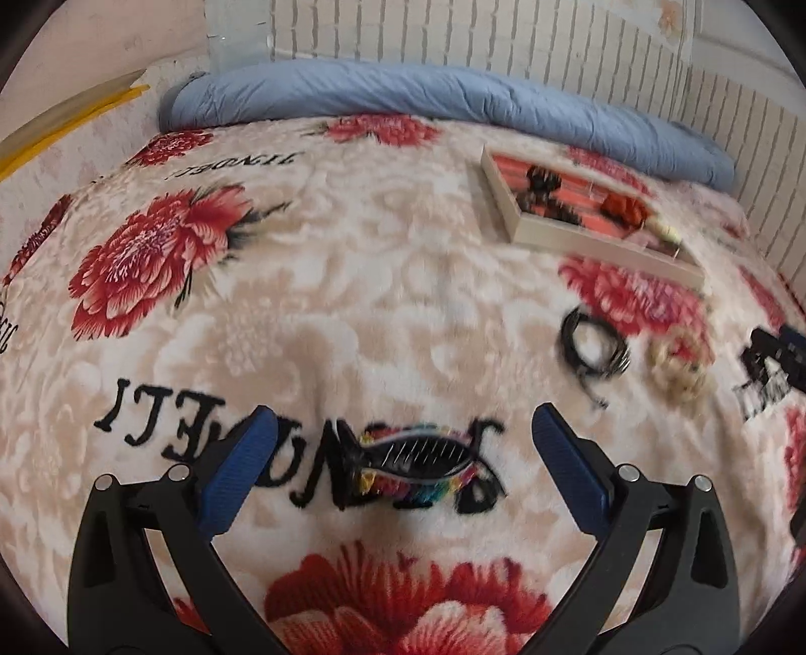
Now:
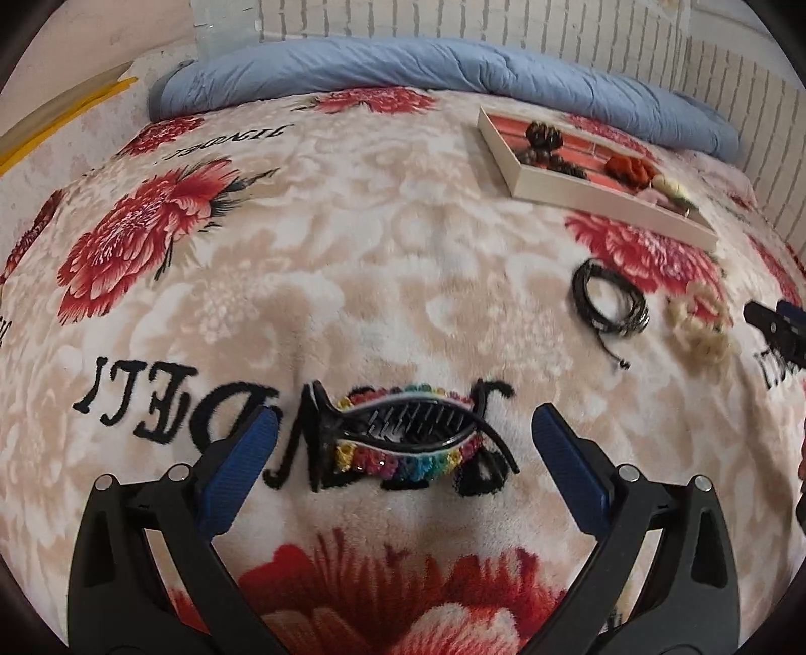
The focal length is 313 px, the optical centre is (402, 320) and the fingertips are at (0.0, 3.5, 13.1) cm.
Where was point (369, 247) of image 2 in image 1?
[380, 292]
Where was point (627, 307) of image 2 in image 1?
[611, 351]
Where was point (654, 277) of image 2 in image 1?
[638, 320]
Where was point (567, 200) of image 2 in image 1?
[562, 245]
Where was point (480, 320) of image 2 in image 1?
[478, 365]
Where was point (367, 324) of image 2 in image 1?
[380, 367]
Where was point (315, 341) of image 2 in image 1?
[335, 380]
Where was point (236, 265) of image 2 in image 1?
[256, 301]
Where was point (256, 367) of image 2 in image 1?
[280, 400]
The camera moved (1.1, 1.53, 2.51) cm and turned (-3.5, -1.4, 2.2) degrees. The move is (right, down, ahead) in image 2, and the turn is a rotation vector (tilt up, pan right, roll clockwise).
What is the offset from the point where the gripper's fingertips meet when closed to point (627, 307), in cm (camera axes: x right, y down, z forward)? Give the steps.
Same point in image 1: (611, 351)
Lens distortion: too large to triangulate
Estimated depth ~ 18.9 cm
Right of the camera ~ 16.8 cm
Down from the camera ~ -1.0 cm
From the fingertips = (right, down, depth) - fingertips = (16.8, -1.0, 18.9) - (0.0, 3.5, 13.1) = (16.8, -4.5, 5.8) cm
Between the fingers? no
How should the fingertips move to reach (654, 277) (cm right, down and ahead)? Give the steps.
Same point in image 1: (638, 320)
Lens distortion: too large to triangulate
Estimated depth ~ 21.5 cm
Right of the camera ~ 23.0 cm
Down from the camera ~ -4.0 cm
From the fingertips = (right, down, depth) - fingertips = (23.0, -4.0, 21.5) - (0.0, 3.5, 13.1) = (23.0, -7.5, 8.4) cm
Between the fingers? no
